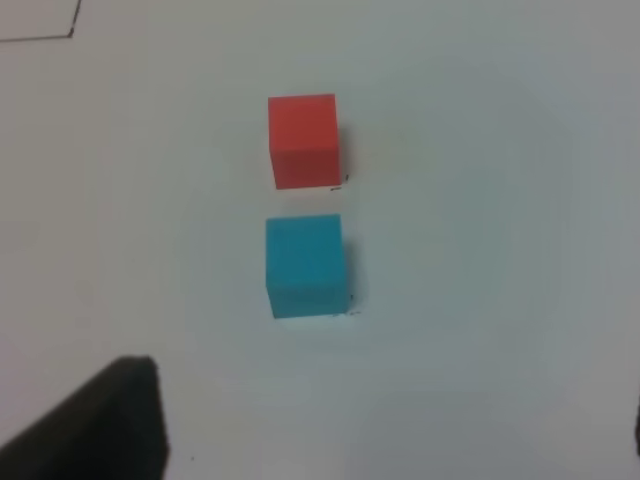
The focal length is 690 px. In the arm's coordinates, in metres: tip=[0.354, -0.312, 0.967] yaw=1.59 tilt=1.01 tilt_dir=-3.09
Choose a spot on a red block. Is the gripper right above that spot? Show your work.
Red block: pixel (302, 139)
Where the gripper would land: below the picture
Gap right in the picture ≈ -0.051 m
Gap up in the picture ≈ 0.220 m
Picture right, in the arm's axes = (cos(yaw), sin(yaw)) = (cos(1.59), sin(1.59)) = (-0.019, 1.000)
Picture up, in the arm's axes = (-sin(yaw), cos(yaw)) = (-1.000, -0.019)
Move = gap right × picture right + gap up × picture up = -0.051 × (-0.019, 1.000) + 0.220 × (-1.000, -0.019) = (-0.219, -0.055) m
Target = tip + move = (0.354, -0.312) + (-0.219, -0.055) = (0.135, -0.367) m
Distance to move = √((-0.219)² + (-0.055)²) = 0.226 m
Lined up (within 0.02 m)? 0.226 ≥ 0.02, so no
